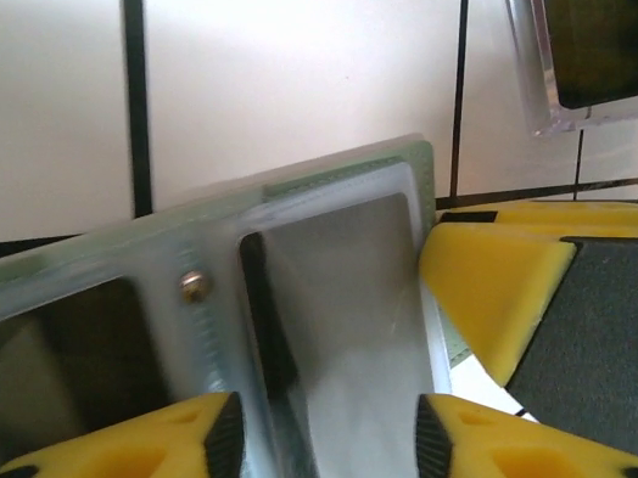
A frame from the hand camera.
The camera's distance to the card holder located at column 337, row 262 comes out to 12 centimetres.
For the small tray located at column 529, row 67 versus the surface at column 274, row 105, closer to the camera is the surface at column 274, row 105.
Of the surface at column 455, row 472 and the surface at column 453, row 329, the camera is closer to the surface at column 455, row 472.
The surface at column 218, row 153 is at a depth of 10 centimetres.
